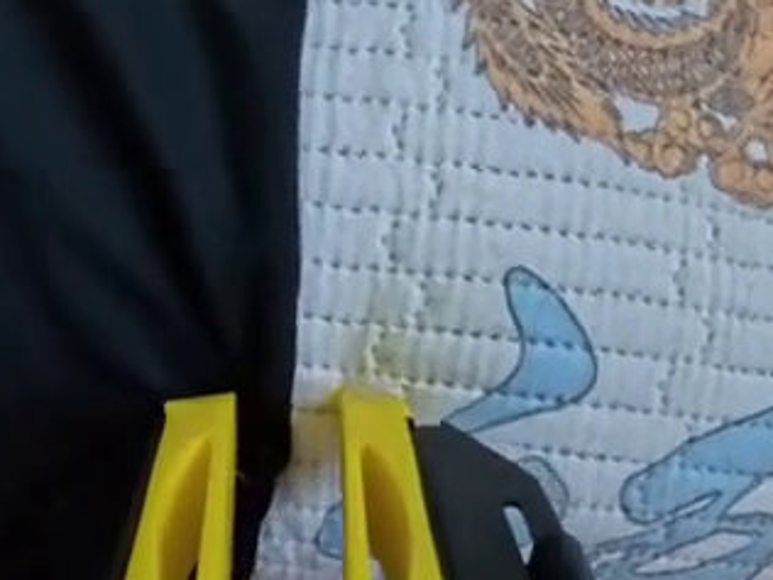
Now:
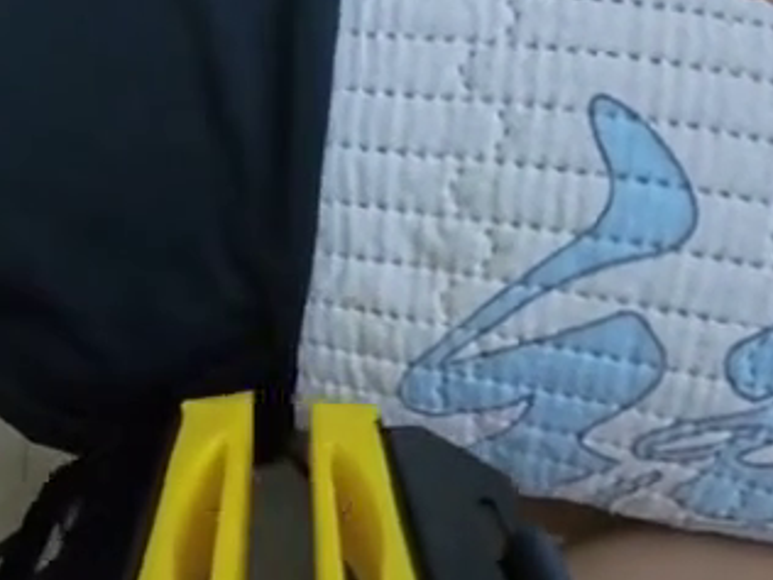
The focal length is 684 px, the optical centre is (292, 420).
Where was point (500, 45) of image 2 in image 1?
[422, 217]
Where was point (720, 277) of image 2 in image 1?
[615, 424]
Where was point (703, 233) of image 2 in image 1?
[601, 387]
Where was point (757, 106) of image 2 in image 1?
[650, 271]
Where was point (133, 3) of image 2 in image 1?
[44, 146]
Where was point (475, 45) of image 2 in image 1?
[399, 216]
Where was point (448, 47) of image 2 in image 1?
[374, 218]
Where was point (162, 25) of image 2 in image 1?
[77, 173]
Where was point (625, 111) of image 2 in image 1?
[536, 281]
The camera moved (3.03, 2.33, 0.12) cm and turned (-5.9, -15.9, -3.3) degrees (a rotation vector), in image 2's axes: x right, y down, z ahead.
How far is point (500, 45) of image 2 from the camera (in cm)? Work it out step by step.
In image 1: (422, 217)
Lens distortion: too large to triangulate
Estimated depth ≈ 14.1 cm
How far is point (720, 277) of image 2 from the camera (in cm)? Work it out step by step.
In image 1: (615, 424)
Lens distortion: too large to triangulate
Estimated depth ≈ 13.6 cm
